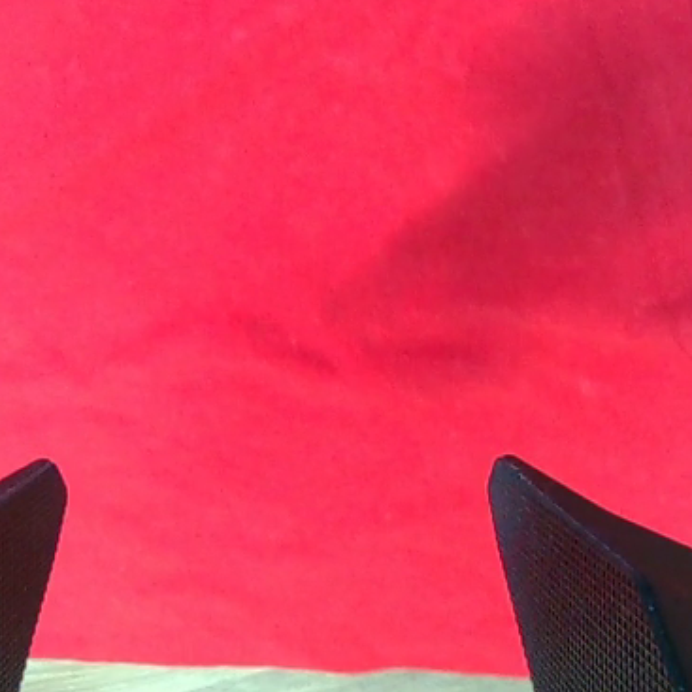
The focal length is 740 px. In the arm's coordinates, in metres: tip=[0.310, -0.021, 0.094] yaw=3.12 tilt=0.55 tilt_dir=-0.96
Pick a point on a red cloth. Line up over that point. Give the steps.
Red cloth: at (268, 225)
Where the gripper would land: (374, 332)
Gap right in the image ≈ -0.033 m
Gap up in the image ≈ 0.029 m
Image right, in the arm's axes = (cos(yaw), sin(yaw)) = (cos(3.12), sin(3.12)) = (-1.000, 0.022)
Image up, in the arm's axes = (-sin(yaw), cos(yaw)) = (-0.022, -1.000)
Move = gap right × image right + gap up × image up = -0.033 × (-1.000, 0.022) + 0.029 × (-0.022, -1.000) = (0.032, -0.030) m
Goal = tip + move = (0.310, -0.021) + (0.032, -0.030) = (0.342, -0.051) m
Distance to move = √(0.032² + (-0.030)²) = 0.044 m
Lined up already (within 0.02 m)? 0.044 ≥ 0.02, so no
